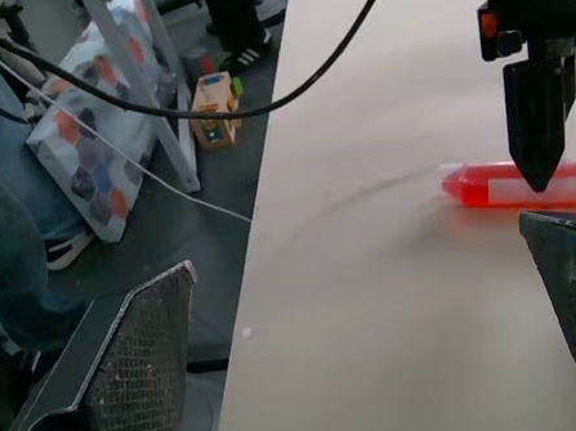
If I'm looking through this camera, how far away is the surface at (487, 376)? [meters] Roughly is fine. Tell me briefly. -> The camera is separated from the surface at (487, 376) by 0.24 m.
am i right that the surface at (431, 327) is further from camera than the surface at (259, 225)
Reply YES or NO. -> NO
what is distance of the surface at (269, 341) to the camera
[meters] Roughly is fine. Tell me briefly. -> From the viewpoint of this photo, the surface at (269, 341) is 0.27 m away.
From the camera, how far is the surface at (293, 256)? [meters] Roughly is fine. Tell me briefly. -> From the viewpoint of this photo, the surface at (293, 256) is 0.32 m away.
